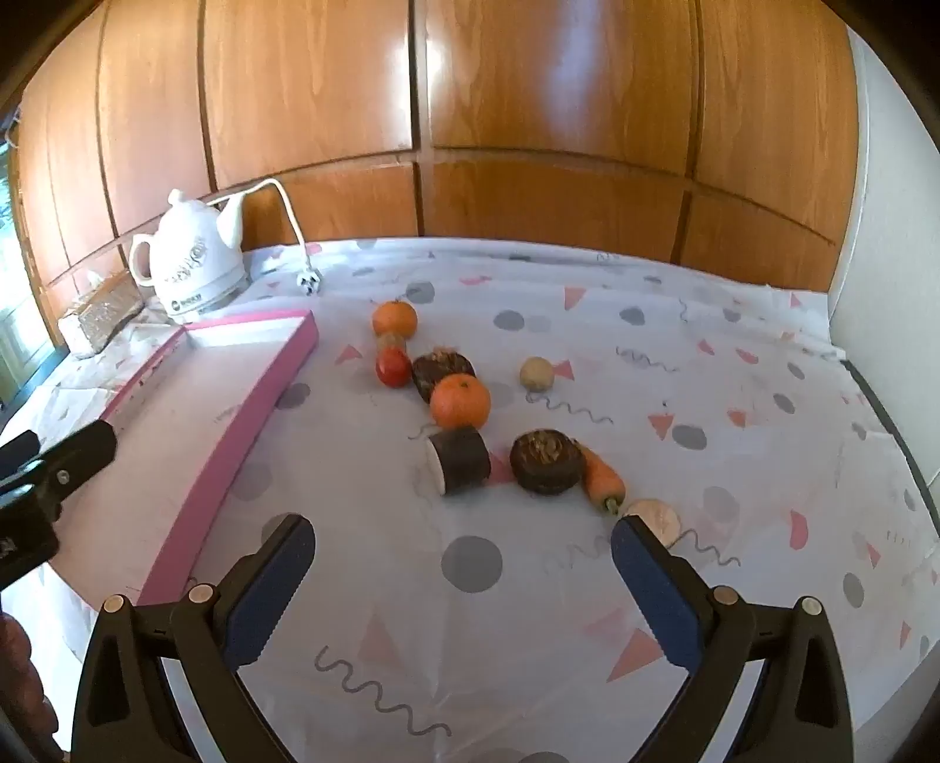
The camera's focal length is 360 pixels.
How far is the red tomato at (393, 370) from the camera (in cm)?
27.2
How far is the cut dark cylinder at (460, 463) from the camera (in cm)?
19.2
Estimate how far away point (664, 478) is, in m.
0.204
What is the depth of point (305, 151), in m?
0.396
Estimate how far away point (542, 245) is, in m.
0.460
